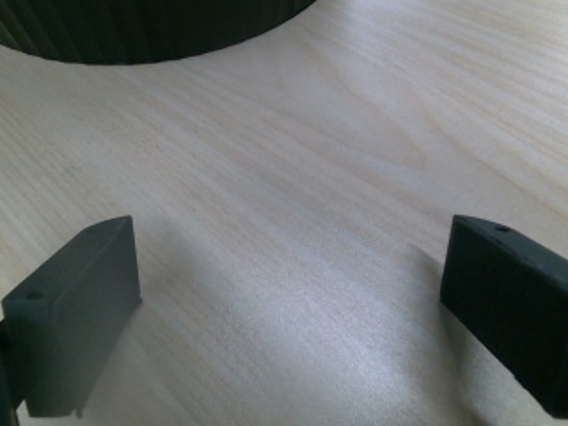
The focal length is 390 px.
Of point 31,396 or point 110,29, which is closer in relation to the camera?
point 31,396

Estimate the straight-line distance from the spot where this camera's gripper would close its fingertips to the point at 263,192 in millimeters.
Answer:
15

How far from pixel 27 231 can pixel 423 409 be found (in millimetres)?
116

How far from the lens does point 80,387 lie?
64 mm

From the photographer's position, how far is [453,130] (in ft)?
0.439

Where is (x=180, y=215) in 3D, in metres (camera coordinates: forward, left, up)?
(0.113, 0.031, -0.001)

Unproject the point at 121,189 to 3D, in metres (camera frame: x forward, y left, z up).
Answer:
(0.116, 0.050, 0.007)

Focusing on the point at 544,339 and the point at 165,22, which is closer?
the point at 544,339

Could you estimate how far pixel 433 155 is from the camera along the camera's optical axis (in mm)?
128

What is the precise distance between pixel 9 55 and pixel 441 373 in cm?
18.1

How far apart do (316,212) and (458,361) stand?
5.3 centimetres

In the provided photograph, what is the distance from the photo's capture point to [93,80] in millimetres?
137

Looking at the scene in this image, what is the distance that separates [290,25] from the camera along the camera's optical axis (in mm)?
156

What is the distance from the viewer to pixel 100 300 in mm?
70

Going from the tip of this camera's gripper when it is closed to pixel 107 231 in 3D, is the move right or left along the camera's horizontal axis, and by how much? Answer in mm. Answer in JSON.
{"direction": "left", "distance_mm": 37}

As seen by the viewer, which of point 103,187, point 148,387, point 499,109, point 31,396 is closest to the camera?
point 31,396

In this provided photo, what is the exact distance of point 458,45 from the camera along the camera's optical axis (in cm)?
15.5

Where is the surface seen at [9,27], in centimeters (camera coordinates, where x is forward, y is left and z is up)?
(13.1, 9.9, 6.7)

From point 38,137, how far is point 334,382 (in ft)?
0.392

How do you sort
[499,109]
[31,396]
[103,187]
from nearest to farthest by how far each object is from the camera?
[31,396] < [103,187] < [499,109]

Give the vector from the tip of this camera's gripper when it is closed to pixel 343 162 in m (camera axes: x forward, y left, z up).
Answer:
(0.012, -0.019, 0.023)

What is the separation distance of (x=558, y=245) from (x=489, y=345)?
0.178ft

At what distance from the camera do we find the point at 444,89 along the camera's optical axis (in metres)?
0.143

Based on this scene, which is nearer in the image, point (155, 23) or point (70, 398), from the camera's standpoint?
point (70, 398)

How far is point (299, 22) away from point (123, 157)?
0.298 feet

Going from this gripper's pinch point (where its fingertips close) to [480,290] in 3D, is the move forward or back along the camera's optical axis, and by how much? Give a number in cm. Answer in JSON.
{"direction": "back", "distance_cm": 3.2}

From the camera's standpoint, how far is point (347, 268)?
0.355 feet
